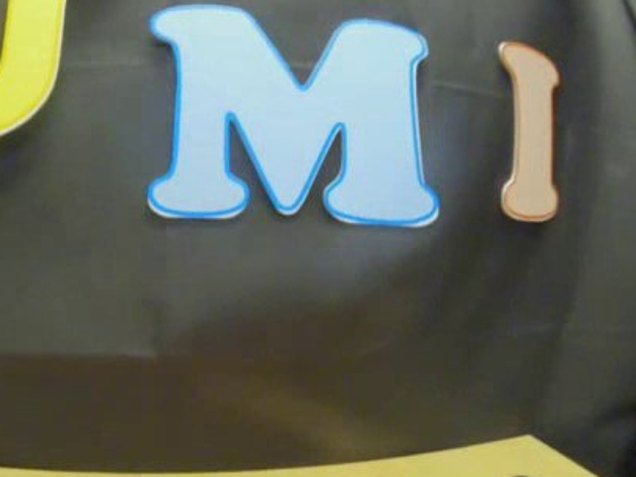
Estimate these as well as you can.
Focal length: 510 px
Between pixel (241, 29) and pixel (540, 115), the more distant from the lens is pixel (540, 115).
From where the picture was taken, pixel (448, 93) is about 70.6 cm away.
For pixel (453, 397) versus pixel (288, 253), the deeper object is pixel (453, 397).
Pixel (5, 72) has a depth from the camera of 48.7 cm.
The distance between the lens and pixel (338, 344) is 65.2 cm.
